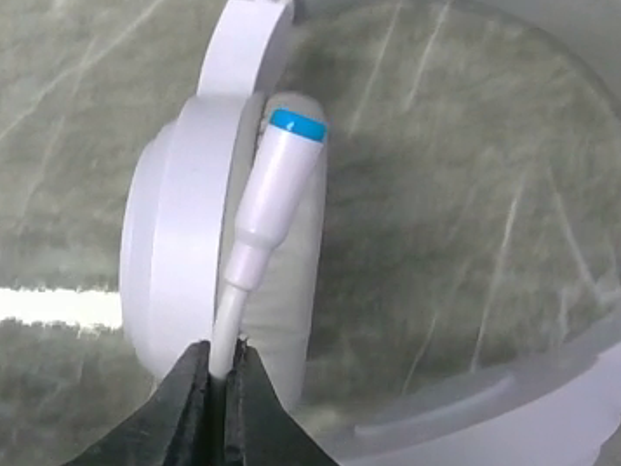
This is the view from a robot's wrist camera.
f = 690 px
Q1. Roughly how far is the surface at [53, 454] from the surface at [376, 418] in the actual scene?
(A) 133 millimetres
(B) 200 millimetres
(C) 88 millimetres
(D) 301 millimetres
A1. A

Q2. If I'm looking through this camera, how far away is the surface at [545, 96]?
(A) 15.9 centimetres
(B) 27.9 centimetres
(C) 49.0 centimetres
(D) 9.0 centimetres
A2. B

